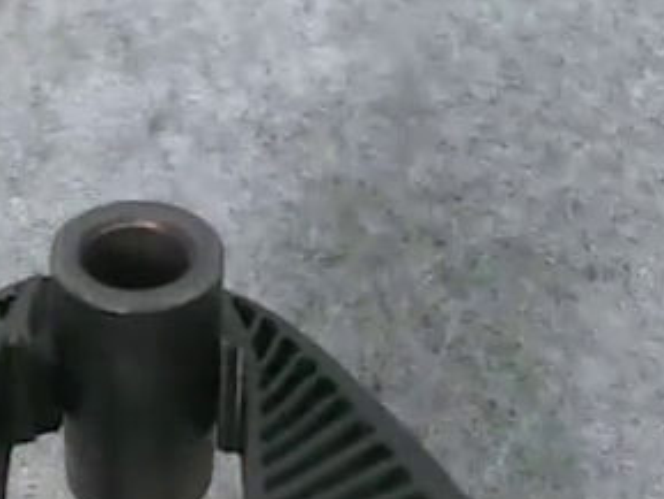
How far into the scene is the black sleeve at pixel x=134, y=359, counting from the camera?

0.11 metres

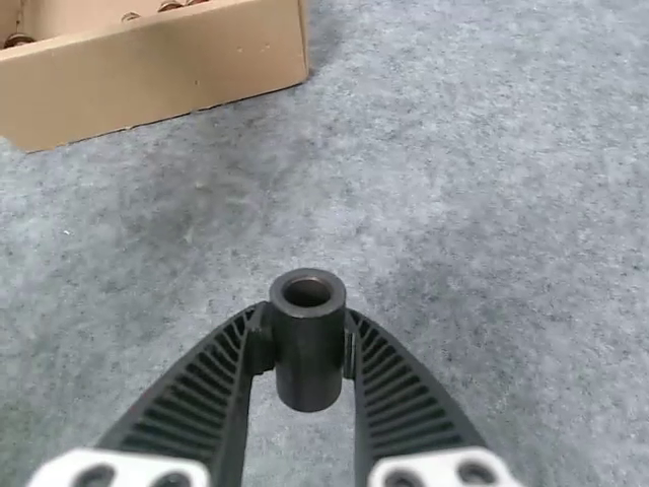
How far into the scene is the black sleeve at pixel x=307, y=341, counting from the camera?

0.11 metres

